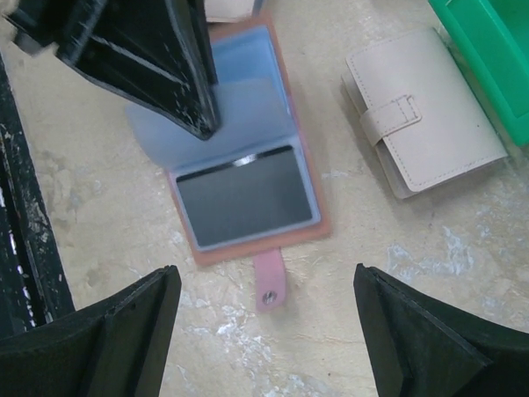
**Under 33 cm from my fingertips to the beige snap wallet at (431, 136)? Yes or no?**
Yes

